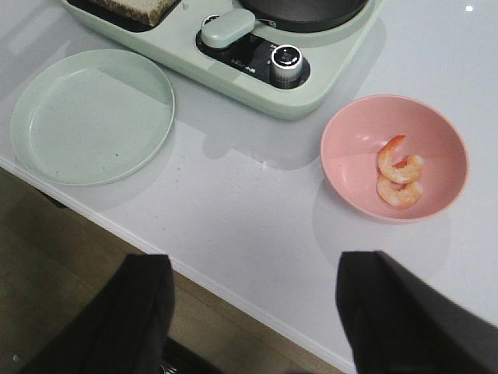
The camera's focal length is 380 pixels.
Determine whether the bowl at pixel (351, 147) is wider than 7 centimetres. Yes
In this picture, how far from the camera is the bowl at pixel (351, 147)? The scene depth at the bowl at pixel (351, 147) is 40.7 centimetres.
Estimate the distance between the camera and the tabletop at pixel (257, 227). The z-distance from the camera to the tabletop at pixel (257, 227) is 39.6 centimetres.
